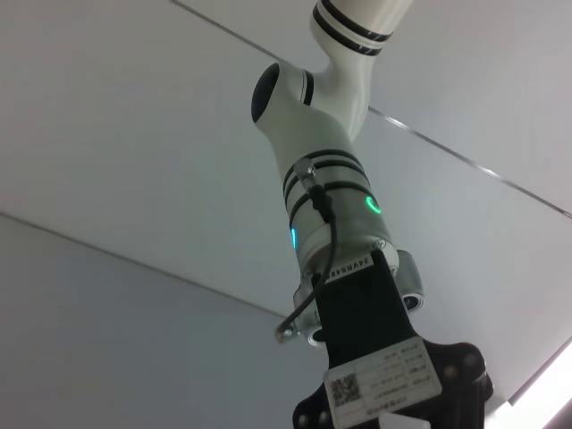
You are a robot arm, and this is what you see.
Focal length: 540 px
Q1. Depth order question: does the surface at (x=163, y=250) come after the surface at (x=351, y=289) going away from the camera?
A1. Yes

Q2. Depth order question: does the surface at (x=328, y=184) come after the surface at (x=25, y=205) going away from the camera?
A2. No

Q3. Depth order question: does the surface at (x=19, y=87) come after the surface at (x=390, y=315) going away from the camera?
A3. Yes

Q4. camera to the surface at (x=60, y=398) distance pls
I need it in mm.
A4. 539 millimeters

